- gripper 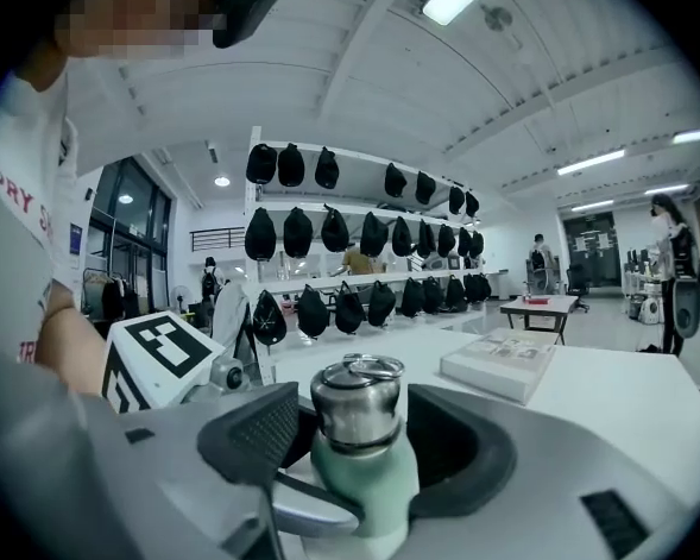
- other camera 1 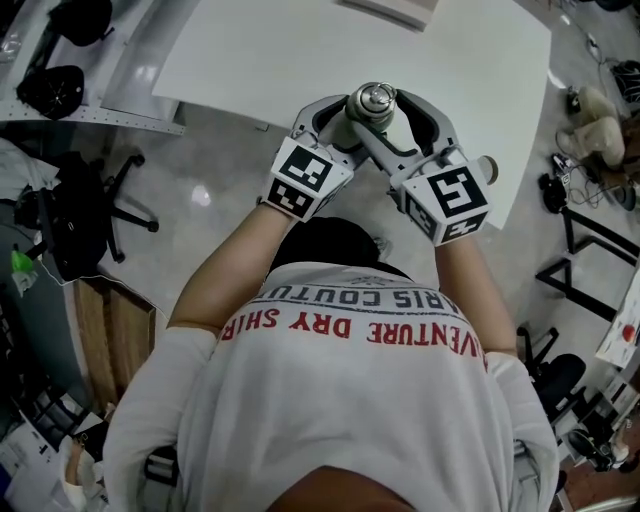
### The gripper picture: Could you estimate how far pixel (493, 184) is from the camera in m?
2.93 m.

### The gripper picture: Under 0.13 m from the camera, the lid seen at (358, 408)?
Yes.

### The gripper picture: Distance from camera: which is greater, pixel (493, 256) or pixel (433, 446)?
Pixel (493, 256).

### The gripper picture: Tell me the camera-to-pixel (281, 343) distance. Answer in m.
1.00 m.

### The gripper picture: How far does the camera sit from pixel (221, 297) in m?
1.19 m.

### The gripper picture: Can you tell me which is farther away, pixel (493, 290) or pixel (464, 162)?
Pixel (493, 290).

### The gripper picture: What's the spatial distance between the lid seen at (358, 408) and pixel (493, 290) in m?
5.84 m.

